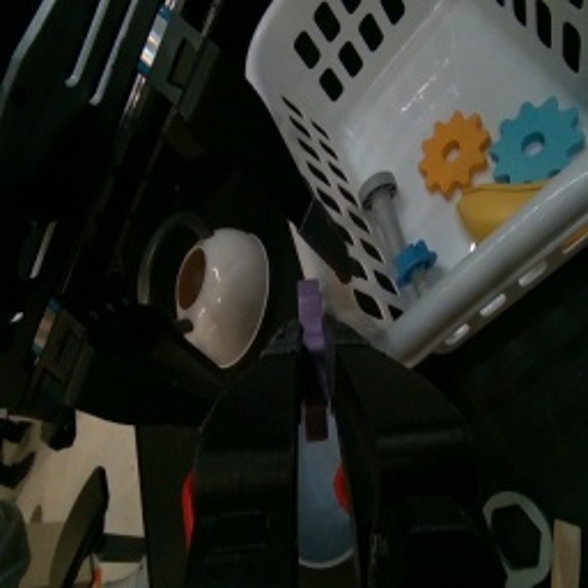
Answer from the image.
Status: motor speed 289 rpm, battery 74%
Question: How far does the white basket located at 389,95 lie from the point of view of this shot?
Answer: 36.8 cm

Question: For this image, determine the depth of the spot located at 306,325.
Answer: 13.5 cm

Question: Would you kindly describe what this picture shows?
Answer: A black gripper holds a thin purple object above a dark surface, near a white basket containing toy gears and other items, with a white kettle-like object beside it.

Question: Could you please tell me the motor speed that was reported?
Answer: 289 rpm

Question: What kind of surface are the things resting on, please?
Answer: A dark, black surface

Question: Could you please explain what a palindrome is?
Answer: A palindrome is a word or phrase that reads the same forwards and backwards.

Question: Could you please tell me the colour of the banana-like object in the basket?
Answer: Yellow

